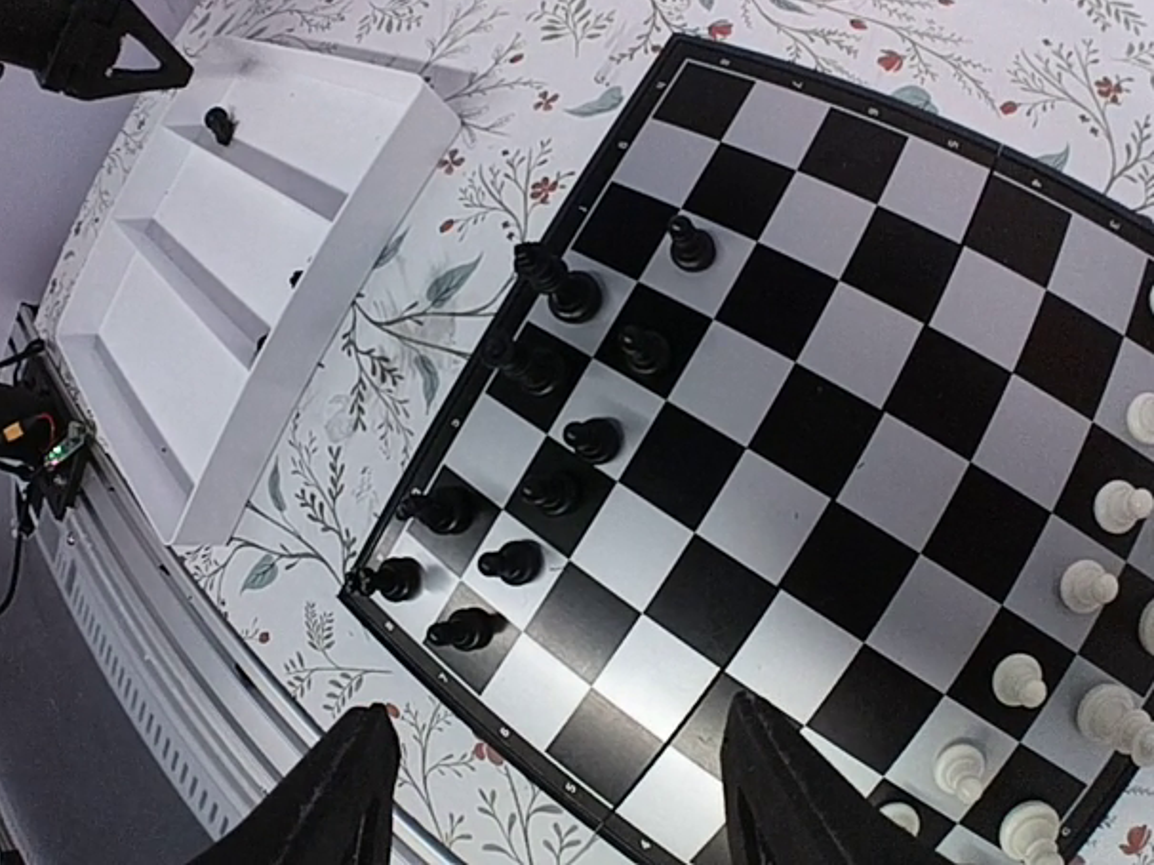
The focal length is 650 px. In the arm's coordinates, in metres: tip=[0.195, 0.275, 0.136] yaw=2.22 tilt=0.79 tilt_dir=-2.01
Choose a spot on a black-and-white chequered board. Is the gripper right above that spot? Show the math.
Black-and-white chequered board: pixel (838, 517)
Spot straight below the gripper: (708, 644)
Gap right in the image: about 0.043 m
Gap up in the image: about 0.037 m
Image right, in the arm's axes = (cos(yaw), sin(yaw)) = (cos(2.22), sin(2.22)) = (-0.605, 0.797)
Image up, in the arm's axes = (-sin(yaw), cos(yaw)) = (-0.797, -0.605)
Move = gap right * image right + gap up * image up = 0.043 * (-0.605, 0.797) + 0.037 * (-0.797, -0.605) = (-0.056, 0.012) m
Target = tip + move = (0.195, 0.275) + (-0.056, 0.012) = (0.139, 0.287) m
Distance to move = sqrt((-0.056)^2 + 0.012^2) = 0.057 m
Lined up (within 0.02 m)? 0.057 >= 0.02, so no
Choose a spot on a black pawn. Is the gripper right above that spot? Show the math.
Black pawn: pixel (694, 250)
Spot straight below the gripper: (708, 644)
Gap right in the image: about 0.006 m (as if seen from straight overhead; perspective puts the point's pixel left of the landing spot)
Gap up in the image: about 0.129 m
Image right, in the arm's axes = (cos(yaw), sin(yaw)) = (cos(2.22), sin(2.22)) = (-0.605, 0.797)
Image up, in the arm's axes = (-sin(yaw), cos(yaw)) = (-0.797, -0.605)
Move = gap right * image right + gap up * image up = 0.006 * (-0.605, 0.797) + 0.129 * (-0.797, -0.605) = (-0.106, -0.073) m
Target = tip + move = (0.195, 0.275) + (-0.106, -0.073) = (0.089, 0.202) m
Distance to move = sqrt((-0.106)^2 + (-0.073)^2) = 0.129 m
Lined up (within 0.02 m)? 0.129 >= 0.02, so no
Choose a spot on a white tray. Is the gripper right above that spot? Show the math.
White tray: pixel (183, 288)
Spot straight below the gripper: (708, 644)
Gap right in the image: about -0.310 m
Gap up in the image: about 0.194 m
Image right, in the arm's axes = (cos(yaw), sin(yaw)) = (cos(2.22), sin(2.22)) = (-0.605, 0.797)
Image up, in the arm's axes = (-sin(yaw), cos(yaw)) = (-0.797, -0.605)
Move = gap right * image right + gap up * image up = -0.310 * (-0.605, 0.797) + 0.194 * (-0.797, -0.605) = (0.033, -0.364) m
Target = tip + move = (0.195, 0.275) + (0.033, -0.364) = (0.228, -0.089) m
Distance to move = sqrt(0.033^2 + (-0.364)^2) = 0.365 m
Lined up (within 0.02 m)? 0.365 >= 0.02, so no
